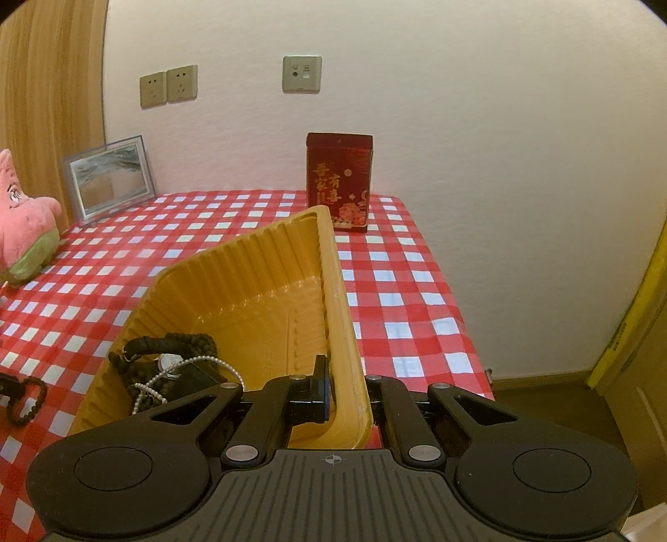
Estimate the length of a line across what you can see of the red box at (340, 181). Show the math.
True size ≈ 10.1 cm
Opposite edges: (306, 180), (369, 183)
Size in pixels = √((369 - 306)² + (183 - 180)²) = 63 px
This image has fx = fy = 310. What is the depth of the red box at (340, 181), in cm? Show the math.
Depth = focal length · true size / size in pixels = 310 · 10.1 / 63 = 49.7 cm
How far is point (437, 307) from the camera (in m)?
0.36
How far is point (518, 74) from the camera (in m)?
0.52
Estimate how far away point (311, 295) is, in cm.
27.2
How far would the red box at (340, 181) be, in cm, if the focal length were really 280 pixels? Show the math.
Depth = focal length · true size / size in pixels = 280 · 10.1 / 63 = 44.9 cm
